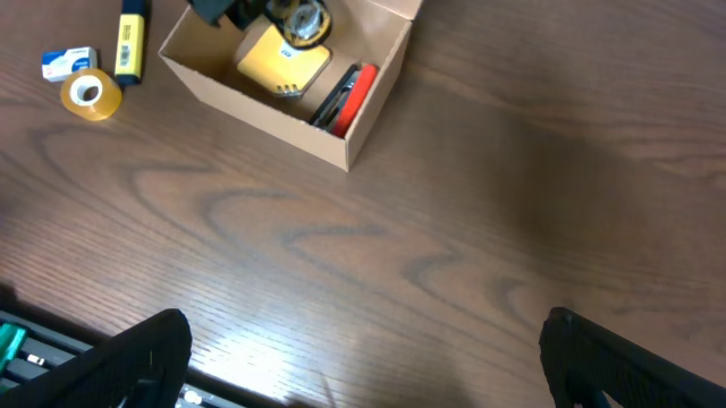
In this photo, of point (136,355) and point (473,384), the more distant one is point (473,384).
Of point (579,331) and point (393,118), the one in front from the camera's view is point (579,331).
distance from point (111,269) to point (179,295) is roughly 78 millimeters
Point (470,128) is at a depth of 424 millimeters.
